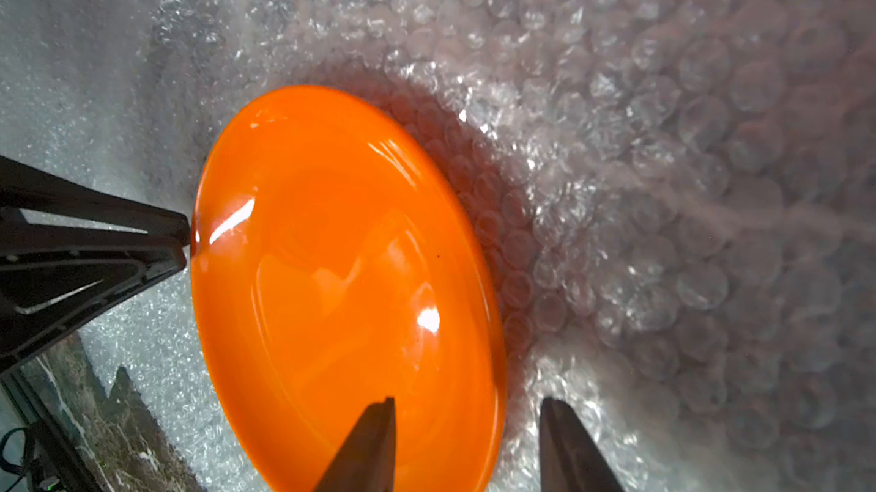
Operator: What is the forward (approach-axis) distance from the jaw tips to the orange plate at pixel (345, 308) in millimetres? Leave out the unit.
Robot: 50
Operator: What is the forward (approach-axis) distance from the jaw tips to the bubble wrap at pixel (700, 36) in millimetres? Leave out the unit.
Robot: 34
Operator: Need to align with the bubble wrap at pixel (700, 36): what's my horizontal and vertical correction in millimetres?
Robot: 52 right, 76 up
Operator: Determine whether the orange plate at pixel (345, 308) is positioned to the right of the gripper in the frame. Reply YES or NO.
Robot: NO.
